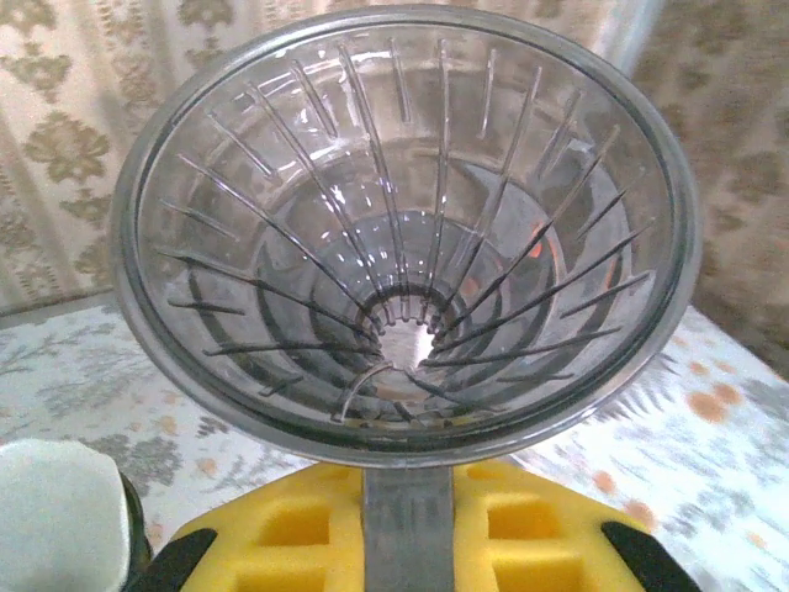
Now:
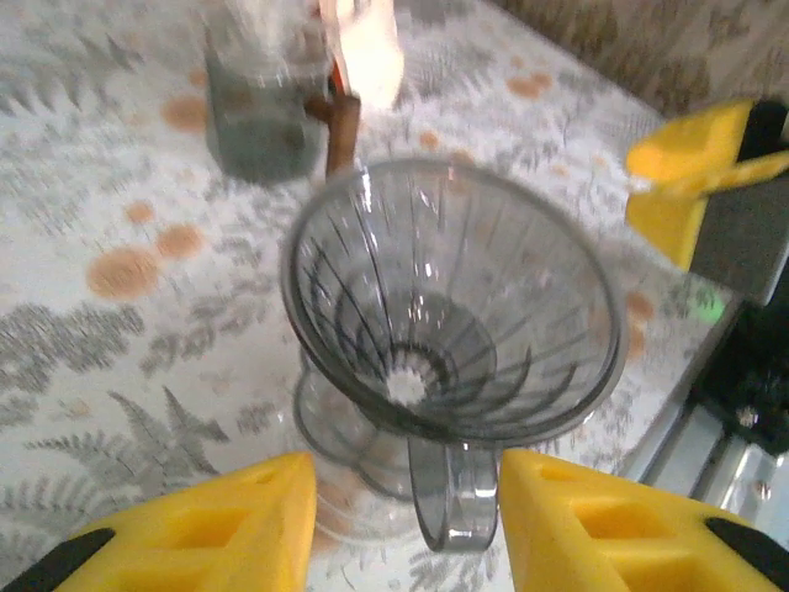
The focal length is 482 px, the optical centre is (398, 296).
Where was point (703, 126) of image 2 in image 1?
out of view
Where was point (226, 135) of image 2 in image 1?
hidden
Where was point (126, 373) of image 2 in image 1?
out of view
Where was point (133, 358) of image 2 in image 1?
out of view
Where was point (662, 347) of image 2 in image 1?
out of view
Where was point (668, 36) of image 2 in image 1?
out of view
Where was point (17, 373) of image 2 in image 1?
out of view
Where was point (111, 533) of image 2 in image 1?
on the gripper
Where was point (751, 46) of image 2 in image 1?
out of view
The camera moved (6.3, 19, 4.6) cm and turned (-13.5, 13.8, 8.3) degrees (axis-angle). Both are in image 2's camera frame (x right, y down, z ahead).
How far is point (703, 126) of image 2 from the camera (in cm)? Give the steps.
Same point in image 1: out of view, so can't triangulate
Depth by eye: about 25.7 cm
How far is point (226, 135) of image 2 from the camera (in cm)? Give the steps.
Same point in image 1: hidden, so can't triangulate
Depth by eye: about 35.0 cm
